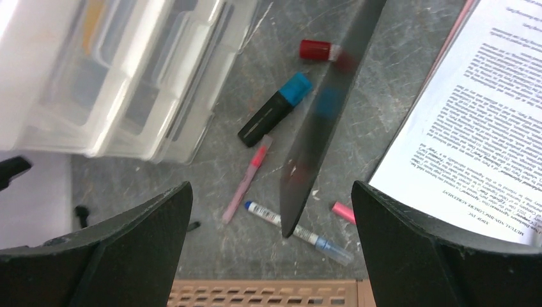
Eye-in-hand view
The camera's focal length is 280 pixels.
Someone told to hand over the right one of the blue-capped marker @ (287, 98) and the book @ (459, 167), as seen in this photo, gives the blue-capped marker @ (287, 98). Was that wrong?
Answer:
yes
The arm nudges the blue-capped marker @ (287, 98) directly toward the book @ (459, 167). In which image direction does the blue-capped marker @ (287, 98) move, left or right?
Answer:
right
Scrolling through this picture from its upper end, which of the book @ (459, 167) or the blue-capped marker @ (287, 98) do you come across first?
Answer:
the blue-capped marker
